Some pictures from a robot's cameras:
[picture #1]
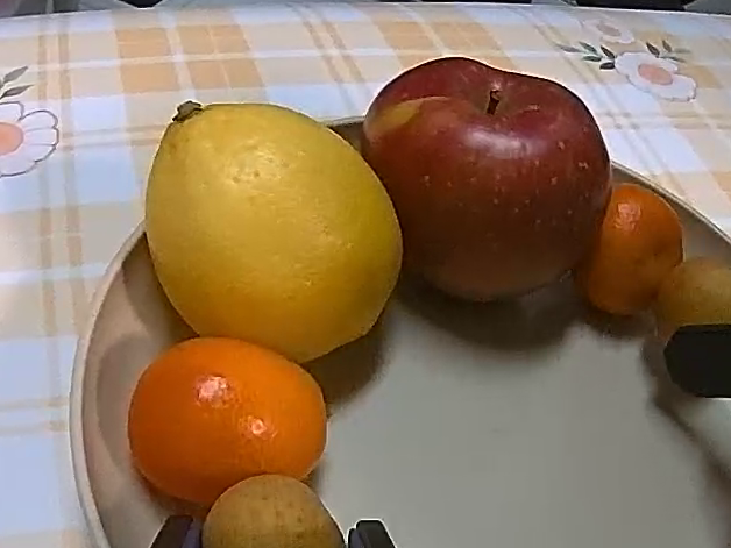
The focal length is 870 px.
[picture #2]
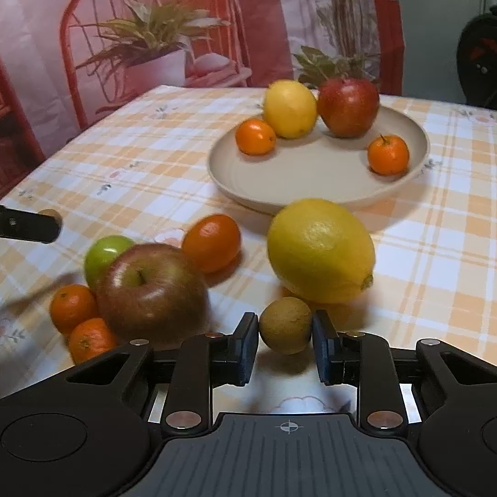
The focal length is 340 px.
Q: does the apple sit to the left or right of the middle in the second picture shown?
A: Right.
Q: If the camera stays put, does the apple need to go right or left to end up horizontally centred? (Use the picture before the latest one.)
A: Left.
